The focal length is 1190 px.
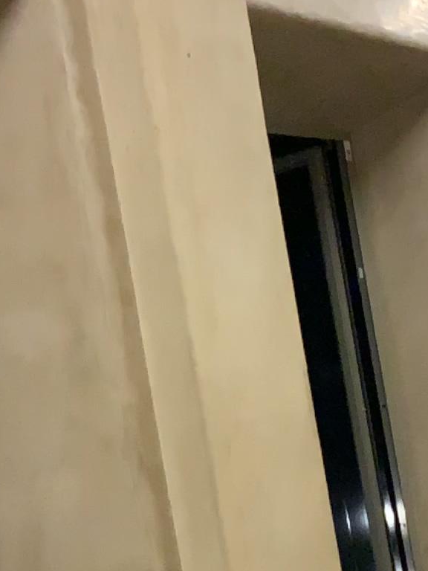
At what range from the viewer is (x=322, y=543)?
3491mm

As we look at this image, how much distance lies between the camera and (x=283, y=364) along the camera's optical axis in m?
3.54

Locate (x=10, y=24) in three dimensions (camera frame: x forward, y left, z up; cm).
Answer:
(340, 57, 72)

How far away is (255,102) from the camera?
366 centimetres

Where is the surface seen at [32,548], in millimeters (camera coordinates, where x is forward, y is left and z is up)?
(3374, 521, -753)

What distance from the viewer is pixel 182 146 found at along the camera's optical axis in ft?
11.1

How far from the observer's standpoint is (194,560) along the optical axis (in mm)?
3199

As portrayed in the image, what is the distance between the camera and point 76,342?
3.33 meters

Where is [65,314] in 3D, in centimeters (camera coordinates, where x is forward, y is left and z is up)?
(334, 41, -8)

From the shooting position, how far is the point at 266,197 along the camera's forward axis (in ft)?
11.9

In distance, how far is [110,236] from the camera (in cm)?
331

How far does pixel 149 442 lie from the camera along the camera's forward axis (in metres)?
3.27
